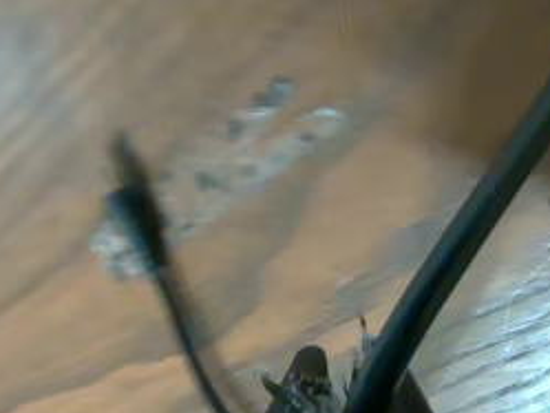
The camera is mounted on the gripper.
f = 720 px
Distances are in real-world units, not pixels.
As the crow flies, pixel column 43, row 334 to pixel column 257, row 146 is 9.9 centimetres.
Of pixel column 257, row 146 and pixel column 91, row 206, the camera is farther from pixel column 91, row 206.
The depth of pixel column 321, row 332 is 15.3 centimetres.
Measured from the camera, the closer of pixel column 43, row 334 and pixel column 341, row 255 is pixel column 341, row 255.
Looking through the camera, pixel column 321, row 241 is about 14.7 centimetres away.
Pixel column 396, row 149 appears at a camera distance of 13.1 centimetres.
